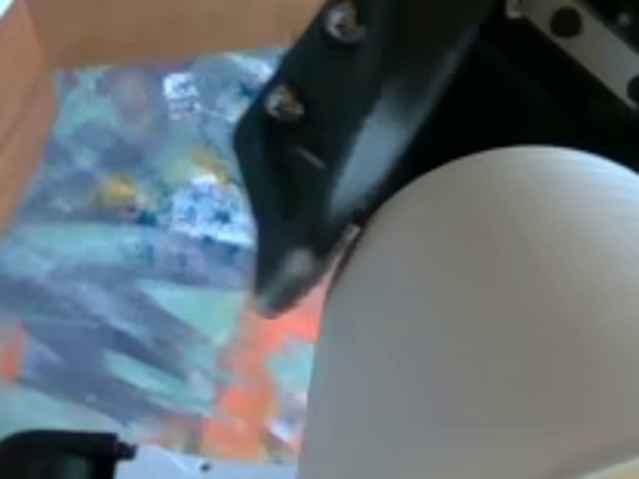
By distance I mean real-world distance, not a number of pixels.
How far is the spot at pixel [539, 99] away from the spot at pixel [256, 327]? about 96.2 cm
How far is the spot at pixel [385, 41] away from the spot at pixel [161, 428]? about 113.3 cm
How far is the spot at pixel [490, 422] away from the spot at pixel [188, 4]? about 85.3 cm
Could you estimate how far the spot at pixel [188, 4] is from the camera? about 89.0 cm
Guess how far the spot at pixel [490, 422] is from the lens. about 7.6 cm
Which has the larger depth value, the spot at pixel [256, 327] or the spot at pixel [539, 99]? the spot at pixel [256, 327]
